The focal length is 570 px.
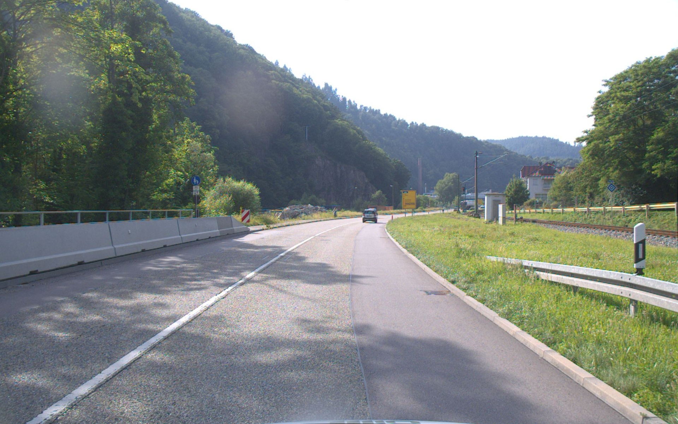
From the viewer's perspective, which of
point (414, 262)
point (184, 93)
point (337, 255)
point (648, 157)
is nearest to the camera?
point (414, 262)

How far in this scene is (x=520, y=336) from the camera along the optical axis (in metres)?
7.09

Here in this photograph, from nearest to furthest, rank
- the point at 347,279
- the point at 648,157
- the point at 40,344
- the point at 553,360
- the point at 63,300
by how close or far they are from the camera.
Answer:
1. the point at 553,360
2. the point at 40,344
3. the point at 63,300
4. the point at 347,279
5. the point at 648,157

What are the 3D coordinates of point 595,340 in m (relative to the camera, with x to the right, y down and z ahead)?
(2.70, 1.36, 6.14)

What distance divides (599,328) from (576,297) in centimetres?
252

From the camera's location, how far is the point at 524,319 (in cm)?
766

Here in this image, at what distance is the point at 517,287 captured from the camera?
31.3 feet

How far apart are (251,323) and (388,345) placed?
7.07 ft

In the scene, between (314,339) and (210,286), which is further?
(210,286)

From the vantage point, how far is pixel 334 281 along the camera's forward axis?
12.3 meters

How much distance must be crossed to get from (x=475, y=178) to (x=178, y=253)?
5301 cm

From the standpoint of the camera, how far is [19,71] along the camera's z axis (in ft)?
68.6

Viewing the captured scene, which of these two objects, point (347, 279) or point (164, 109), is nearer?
point (347, 279)

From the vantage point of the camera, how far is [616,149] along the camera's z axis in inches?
1877

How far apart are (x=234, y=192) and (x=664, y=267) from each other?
4298cm

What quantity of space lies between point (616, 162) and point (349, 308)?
46.7 m

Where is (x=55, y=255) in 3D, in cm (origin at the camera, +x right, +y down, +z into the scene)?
(-626, 97, 1234)

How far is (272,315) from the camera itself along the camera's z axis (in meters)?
8.42

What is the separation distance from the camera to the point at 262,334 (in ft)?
23.4

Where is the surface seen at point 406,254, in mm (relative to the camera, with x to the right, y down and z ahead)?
(2217, 1554, 20264)

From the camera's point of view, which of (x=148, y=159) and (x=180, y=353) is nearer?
(x=180, y=353)

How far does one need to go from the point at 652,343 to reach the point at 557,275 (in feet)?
14.3

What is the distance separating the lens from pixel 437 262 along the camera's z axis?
50.5ft
